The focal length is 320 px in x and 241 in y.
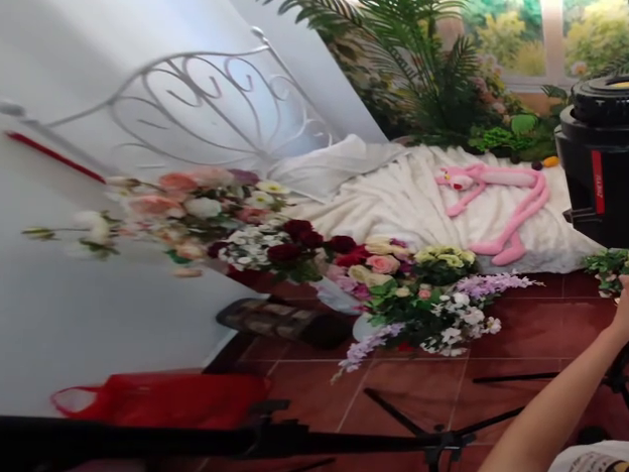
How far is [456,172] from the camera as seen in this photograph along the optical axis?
208.2cm

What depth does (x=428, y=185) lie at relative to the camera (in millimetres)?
2289

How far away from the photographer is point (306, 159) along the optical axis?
2.796 m

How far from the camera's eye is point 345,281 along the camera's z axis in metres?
1.810

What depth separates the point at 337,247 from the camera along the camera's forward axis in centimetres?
145.2

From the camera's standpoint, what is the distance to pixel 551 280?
1717 millimetres

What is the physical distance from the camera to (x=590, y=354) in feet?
1.024

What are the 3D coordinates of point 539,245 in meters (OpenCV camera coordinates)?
(0.860, 0.018, 1.491)

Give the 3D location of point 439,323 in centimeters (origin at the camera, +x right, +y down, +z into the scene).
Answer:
(35.9, 47.4, 145.2)

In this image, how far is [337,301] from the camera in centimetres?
259.1

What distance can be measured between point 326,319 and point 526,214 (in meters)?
1.362

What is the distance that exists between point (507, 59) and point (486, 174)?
3.743ft

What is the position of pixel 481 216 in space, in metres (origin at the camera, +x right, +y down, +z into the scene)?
(0.671, -0.182, 1.797)

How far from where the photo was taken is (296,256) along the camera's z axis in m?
1.484
